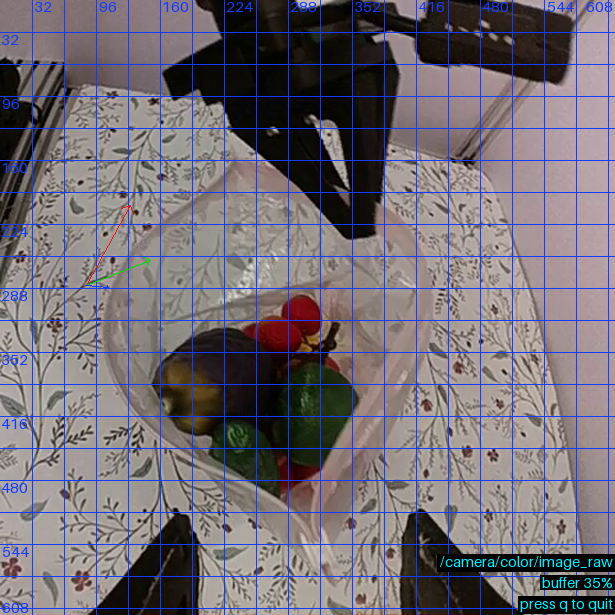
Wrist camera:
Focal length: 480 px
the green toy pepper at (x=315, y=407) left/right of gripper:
Right
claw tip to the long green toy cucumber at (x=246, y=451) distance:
0.147 metres
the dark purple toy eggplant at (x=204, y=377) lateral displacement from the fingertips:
Left 0.047 metres
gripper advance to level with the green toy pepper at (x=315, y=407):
0.188 metres
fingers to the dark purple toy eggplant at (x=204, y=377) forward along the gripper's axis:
0.141 metres
